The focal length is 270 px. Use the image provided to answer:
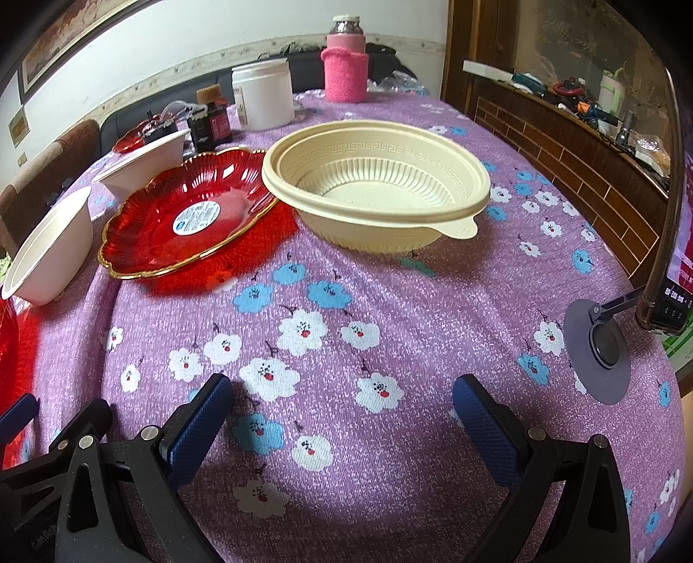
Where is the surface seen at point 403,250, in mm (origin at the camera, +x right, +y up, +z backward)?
(35, 28, -149)

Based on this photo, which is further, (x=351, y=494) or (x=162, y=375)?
(x=162, y=375)

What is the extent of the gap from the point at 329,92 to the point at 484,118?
0.932 meters

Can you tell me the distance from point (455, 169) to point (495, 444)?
179 mm

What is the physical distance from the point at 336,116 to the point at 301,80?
3.563ft

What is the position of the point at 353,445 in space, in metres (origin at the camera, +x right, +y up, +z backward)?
(0.005, -0.060, -0.098)

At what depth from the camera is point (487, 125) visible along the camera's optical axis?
86.1cm

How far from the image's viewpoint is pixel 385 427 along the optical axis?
0.335 feet

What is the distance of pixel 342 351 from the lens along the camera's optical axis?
0.124 m

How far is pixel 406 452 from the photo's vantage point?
0.095 metres

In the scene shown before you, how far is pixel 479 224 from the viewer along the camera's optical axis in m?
0.182

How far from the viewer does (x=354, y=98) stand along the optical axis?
38.4 cm

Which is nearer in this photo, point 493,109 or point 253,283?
point 253,283

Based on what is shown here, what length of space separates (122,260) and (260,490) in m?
0.181

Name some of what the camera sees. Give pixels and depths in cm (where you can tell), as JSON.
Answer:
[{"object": "wooden cabinet", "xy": [563, 143]}, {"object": "stickered red plate", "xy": [191, 217], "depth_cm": 19.2}, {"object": "round-based stand", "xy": [600, 351]}, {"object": "cream bowl", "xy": [377, 186], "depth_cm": 20.7}]

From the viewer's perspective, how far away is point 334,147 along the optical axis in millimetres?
196

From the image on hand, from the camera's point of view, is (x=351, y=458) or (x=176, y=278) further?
(x=176, y=278)

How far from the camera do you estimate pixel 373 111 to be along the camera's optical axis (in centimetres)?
34.8
